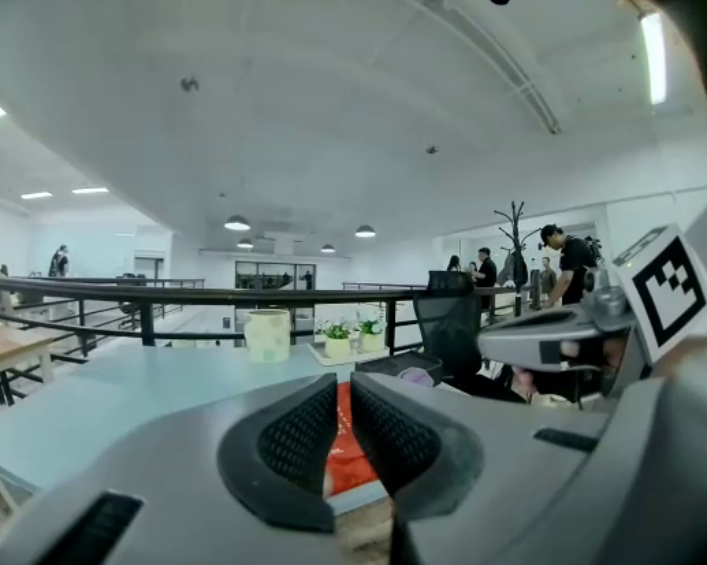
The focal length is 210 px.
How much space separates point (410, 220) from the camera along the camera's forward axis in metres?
4.839

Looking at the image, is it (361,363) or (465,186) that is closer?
(361,363)

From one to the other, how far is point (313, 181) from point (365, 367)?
4437 millimetres

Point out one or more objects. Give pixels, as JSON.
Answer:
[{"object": "red bag", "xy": [348, 453]}]

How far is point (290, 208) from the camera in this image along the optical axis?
521.6 cm

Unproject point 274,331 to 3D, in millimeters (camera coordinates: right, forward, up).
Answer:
(-294, 730, -186)

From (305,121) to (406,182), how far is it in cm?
257.6

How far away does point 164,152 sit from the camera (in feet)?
6.822

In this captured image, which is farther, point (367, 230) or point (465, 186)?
point (367, 230)

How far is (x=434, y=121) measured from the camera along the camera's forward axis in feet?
8.252

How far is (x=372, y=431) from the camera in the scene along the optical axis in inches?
3.43

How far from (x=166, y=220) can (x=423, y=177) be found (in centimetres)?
549.0

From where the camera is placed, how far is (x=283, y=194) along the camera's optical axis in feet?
15.001

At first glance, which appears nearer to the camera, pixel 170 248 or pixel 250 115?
pixel 250 115

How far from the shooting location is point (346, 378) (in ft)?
2.119

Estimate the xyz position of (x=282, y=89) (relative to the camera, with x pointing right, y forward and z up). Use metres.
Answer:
(-0.880, 1.920, 2.453)

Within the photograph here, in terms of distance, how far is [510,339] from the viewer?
0.145 m

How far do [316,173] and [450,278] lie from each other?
3.686 meters
